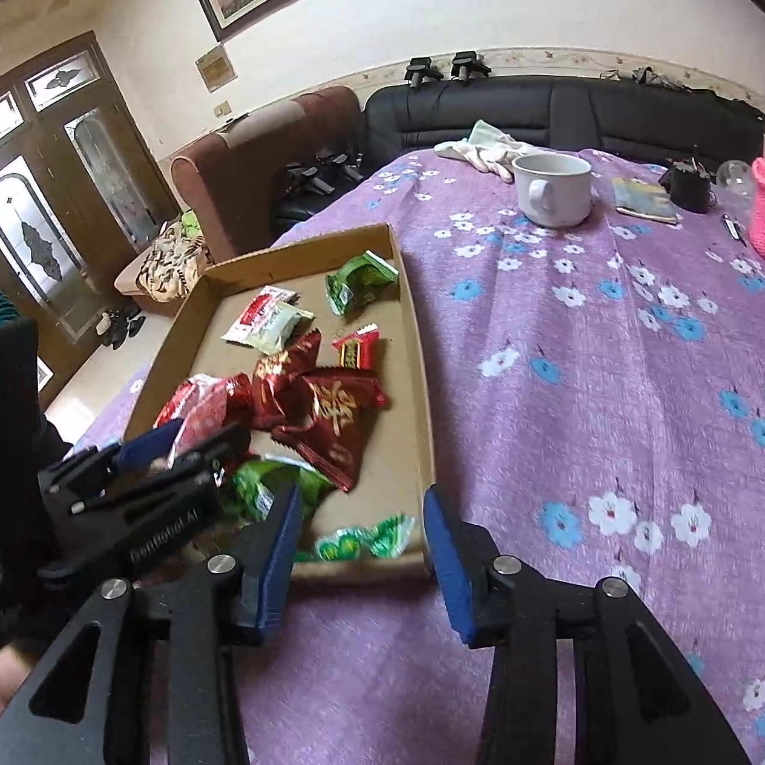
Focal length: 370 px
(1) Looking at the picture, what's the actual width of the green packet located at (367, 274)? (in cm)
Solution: Side to side, the width of the green packet located at (367, 274) is about 3.9 cm.
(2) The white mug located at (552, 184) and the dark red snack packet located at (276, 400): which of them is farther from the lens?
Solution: In terms of distance to the camera, between the white mug located at (552, 184) and the dark red snack packet located at (276, 400) the larger belongs to the white mug.
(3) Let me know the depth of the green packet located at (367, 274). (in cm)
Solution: The range from the camera to the green packet located at (367, 274) is 29.2 cm.
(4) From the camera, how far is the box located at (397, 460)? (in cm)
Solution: Along the camera's viewing axis, the box located at (397, 460) is 20.6 cm out.
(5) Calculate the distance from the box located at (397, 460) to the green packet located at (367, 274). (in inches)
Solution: The box located at (397, 460) and the green packet located at (367, 274) are 6.3 in apart.
